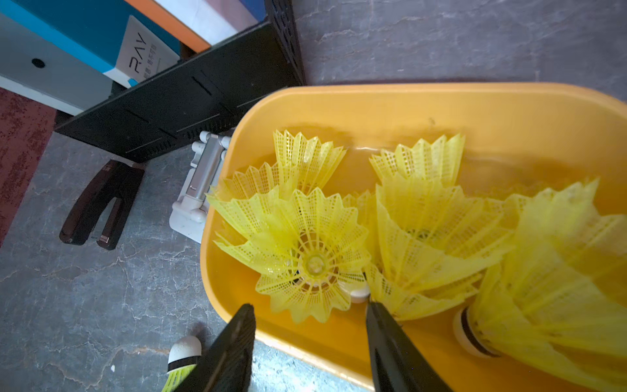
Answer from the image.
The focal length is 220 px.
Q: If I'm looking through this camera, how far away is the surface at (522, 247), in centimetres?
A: The surface at (522, 247) sits about 10 cm away.
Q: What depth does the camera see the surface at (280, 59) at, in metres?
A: Around 0.19 m.
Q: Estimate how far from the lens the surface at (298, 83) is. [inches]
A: 9 in from the camera.
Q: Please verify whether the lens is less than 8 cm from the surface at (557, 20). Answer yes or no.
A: No.
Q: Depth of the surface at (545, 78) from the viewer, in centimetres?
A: Around 18 cm.
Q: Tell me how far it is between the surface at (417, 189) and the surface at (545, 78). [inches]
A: Straight line: 6 in.
